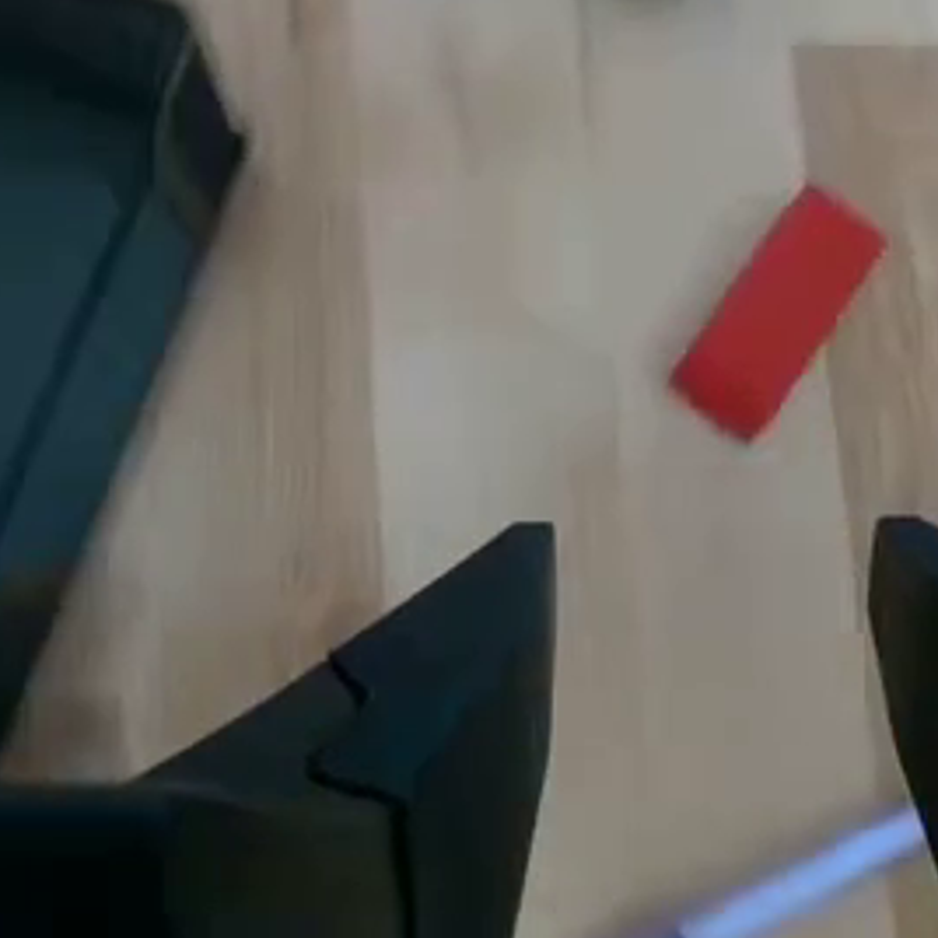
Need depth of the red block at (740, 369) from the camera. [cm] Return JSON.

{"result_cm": 21.2}

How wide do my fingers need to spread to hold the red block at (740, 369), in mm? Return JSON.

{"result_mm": 20}

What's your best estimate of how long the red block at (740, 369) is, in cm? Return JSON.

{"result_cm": 5.1}

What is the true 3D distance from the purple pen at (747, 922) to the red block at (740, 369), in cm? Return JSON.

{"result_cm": 9.7}

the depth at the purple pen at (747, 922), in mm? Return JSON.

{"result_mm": 195}

